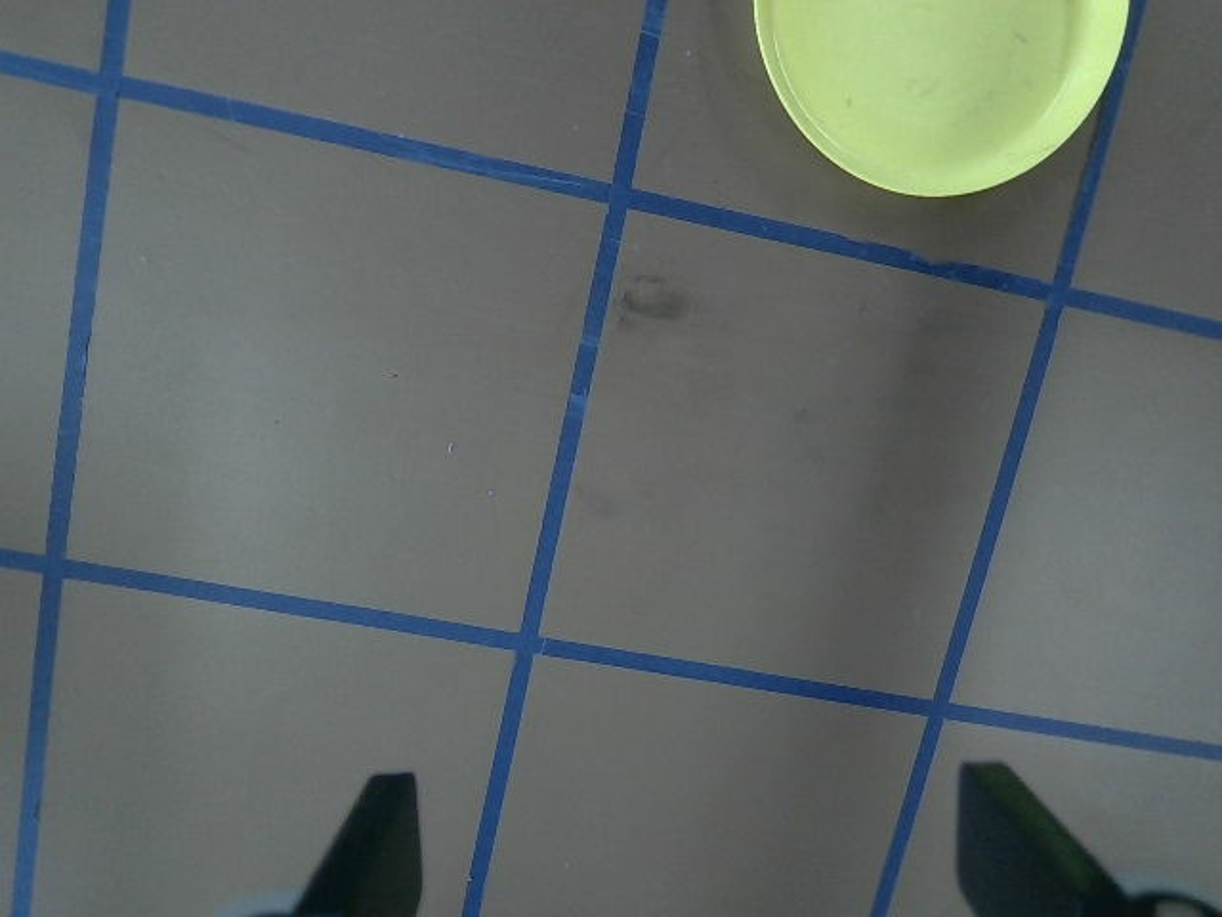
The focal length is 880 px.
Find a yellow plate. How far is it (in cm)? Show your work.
Position in the image: (936, 85)
Endpoints: (779, 99), (1098, 99)
Size in the image = 1098 - 779 = 319 px
Real size ~ 15.9 cm
Depth = focal length * real size / size in the image = 880 * 15.9 / 319 = 43.9 cm
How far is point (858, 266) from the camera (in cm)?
45.4
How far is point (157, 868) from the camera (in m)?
0.486
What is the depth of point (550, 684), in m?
0.484
